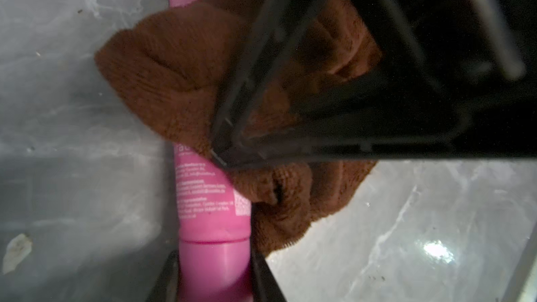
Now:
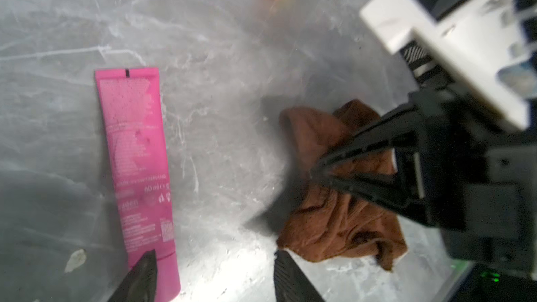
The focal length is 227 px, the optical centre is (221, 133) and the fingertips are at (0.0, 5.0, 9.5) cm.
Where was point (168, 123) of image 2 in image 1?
[107, 22]
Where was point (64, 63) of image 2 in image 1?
out of view
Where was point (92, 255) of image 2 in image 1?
[40, 238]
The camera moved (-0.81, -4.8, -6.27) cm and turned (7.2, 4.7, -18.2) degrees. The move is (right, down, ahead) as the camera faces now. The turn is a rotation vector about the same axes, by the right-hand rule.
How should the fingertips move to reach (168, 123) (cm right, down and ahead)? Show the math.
In image 1: (107, 22)
Lens distortion: small
Corrected for the turn = (107, 22) rotated by (-7.2, -4.7, 18.2) degrees = (127, 20)
Shift in y = 20 - 123 = -103 px
Pixels from centre = 20 - 133 = -113 px
Depth = (focal length * move down - pixels from centre * move ahead) / shift = (227 * (-4.8) - (-113) * (-6.27)) / (-103) = (-1089.6 - 708.51) / (-103) = -1798.11 / (-103) = 17.5 cm
Right of the camera = (x - centre x) * depth / focal length = (168 - 221) * 17.5 / 227 = -4.1 cm
Down from the camera = (y - centre y) * depth / focal length = (123 - 133) * 17.5 / 227 = -0.8 cm
From the fingertips = (right, down, depth) - fingertips = (-4.1, -0.8, 17.5) - (0.0, 5.0, 9.5) = (-4.1, -5.8, 8.0) cm
Would closing now pinch that exact spot? no
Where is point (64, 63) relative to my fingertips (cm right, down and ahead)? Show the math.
In image 1: out of view, so can't triangulate
Depth: about 16.2 cm
Right of the camera: about -11.3 cm
Down from the camera: about -4.7 cm
From the fingertips = (right, down, depth) - fingertips = (-11.3, -4.7, 16.2) - (0.0, 5.0, 9.5) = (-11.3, -9.7, 6.7) cm
Would closing now pinch that exact spot? no
